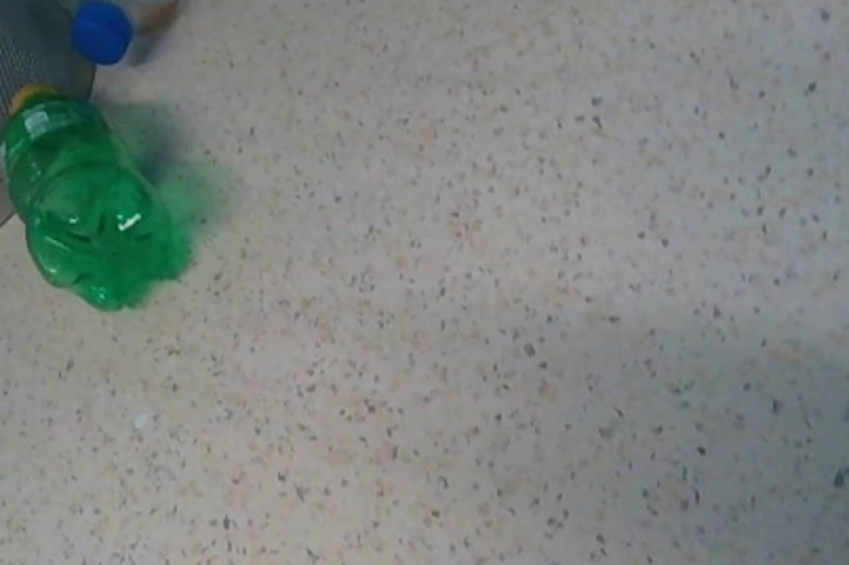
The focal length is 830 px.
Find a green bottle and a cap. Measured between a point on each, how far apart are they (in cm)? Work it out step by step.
Green bottle: at (102, 237), depth ≈ 34.5 cm
Cap: at (102, 30), depth ≈ 44.6 cm
Difference across the image ≈ 13.5 cm
Depth difference = 44.6 − 34.5 = 10.1 cm
Total distance = √(difference across the image² + depth difference²) = √(13.5² + 10.1²) = 16.9 cm
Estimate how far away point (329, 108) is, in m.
0.380
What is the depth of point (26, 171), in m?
0.366
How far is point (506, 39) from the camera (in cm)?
34.5
